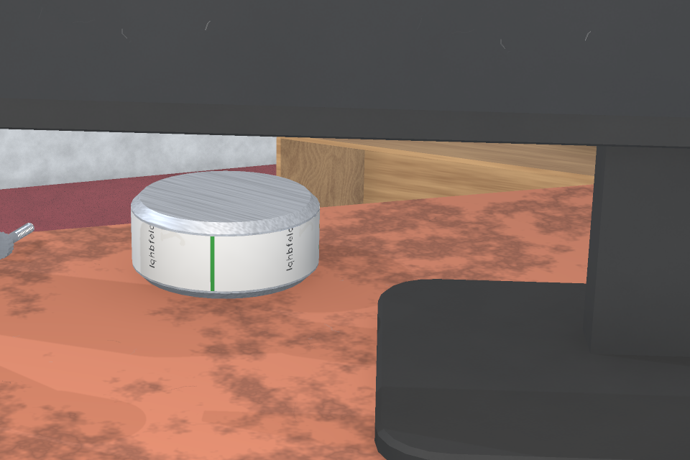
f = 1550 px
**Question:** What's the depth of the bolt at [12, 238] in this frame? Roughly is fine. Reply in plain English.
**Answer:** Looks like 72 cm.

**Question:** From where the camera stands, is the can at [225, 233] or the spot at pixel [126, 216] closer? Reply in plain English.
**Answer:** The can at [225, 233] is closest.

**Question:** Which has the larger depth value, the spot at pixel [648, 451] or the spot at pixel [571, 289]? Reply in plain English.
**Answer:** I'd go with the spot at pixel [571, 289].

**Question:** Which is nearest the camera out of the spot at pixel [532, 282] and the spot at pixel [11, 7]? Reply in plain English.
**Answer:** The spot at pixel [11, 7].

**Question:** Under 110 cm from the camera, the spot at pixel [216, 66]?
**Answer:** Yes.

**Question:** Depth to the spot at pixel [583, 271], please. Roughly is fine. Reply in plain English.
**Answer:** It's about 71 cm away.

**Question:** The spot at pixel [583, 271] is how far from the spot at pixel [532, 282]? Roughly is fine. Reply in plain English.
**Answer:** About 5 cm apart.

